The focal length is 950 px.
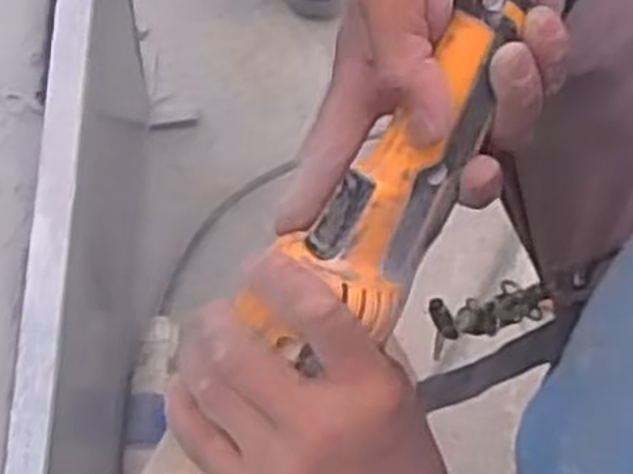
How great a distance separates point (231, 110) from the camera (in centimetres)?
97.3

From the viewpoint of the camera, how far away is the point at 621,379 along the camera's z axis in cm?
35.6

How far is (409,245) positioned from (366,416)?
0.074m

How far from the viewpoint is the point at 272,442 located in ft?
1.195

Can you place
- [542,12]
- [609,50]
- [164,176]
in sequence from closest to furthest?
[542,12] < [609,50] < [164,176]

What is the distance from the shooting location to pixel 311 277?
1.201ft

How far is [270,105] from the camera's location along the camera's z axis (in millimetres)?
981

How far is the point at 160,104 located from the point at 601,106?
0.567 meters

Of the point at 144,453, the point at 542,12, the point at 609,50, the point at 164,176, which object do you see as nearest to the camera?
the point at 542,12

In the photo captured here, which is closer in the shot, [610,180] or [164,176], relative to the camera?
[610,180]

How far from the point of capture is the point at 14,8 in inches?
21.90

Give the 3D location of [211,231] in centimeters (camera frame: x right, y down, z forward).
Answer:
(-10.5, -0.5, 94.3)

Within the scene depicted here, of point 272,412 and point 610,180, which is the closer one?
point 272,412

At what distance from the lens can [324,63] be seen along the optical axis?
1.016m

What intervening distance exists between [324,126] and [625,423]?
0.159 m

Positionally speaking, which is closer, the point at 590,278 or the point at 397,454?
the point at 397,454

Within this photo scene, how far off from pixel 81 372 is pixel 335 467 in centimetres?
54.2

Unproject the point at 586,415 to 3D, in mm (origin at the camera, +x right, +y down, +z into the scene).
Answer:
(102, 68, 379)

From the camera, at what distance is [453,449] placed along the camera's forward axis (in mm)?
933

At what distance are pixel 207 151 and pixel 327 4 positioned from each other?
0.195 meters

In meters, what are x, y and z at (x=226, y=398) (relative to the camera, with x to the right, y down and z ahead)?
(-0.035, 0.063, 0.369)

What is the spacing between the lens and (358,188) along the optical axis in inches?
14.96
